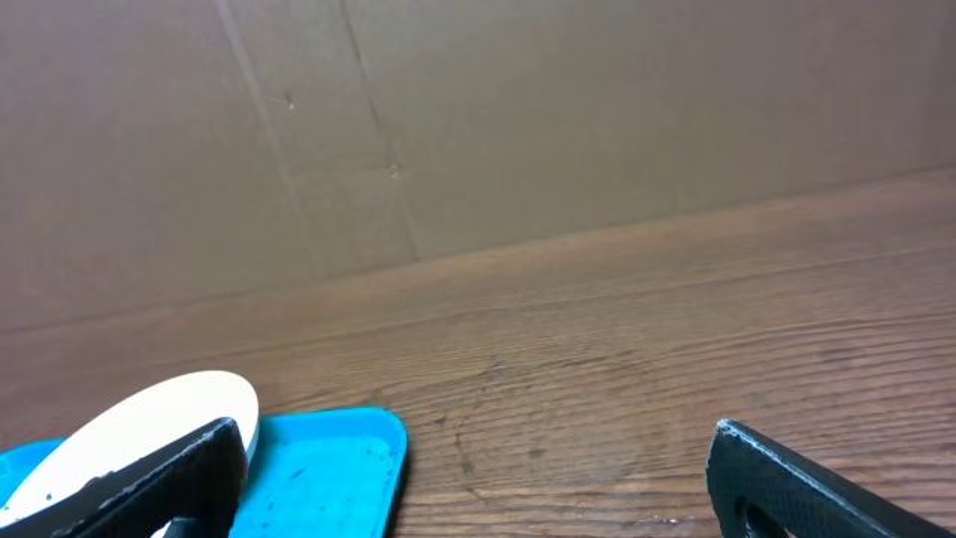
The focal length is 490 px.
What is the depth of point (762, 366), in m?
0.342
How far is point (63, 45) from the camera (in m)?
0.568
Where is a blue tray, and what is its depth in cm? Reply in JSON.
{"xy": [330, 453], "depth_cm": 36.2}
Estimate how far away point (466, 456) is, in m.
0.333
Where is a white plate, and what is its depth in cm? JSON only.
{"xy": [165, 411], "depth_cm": 41.7}
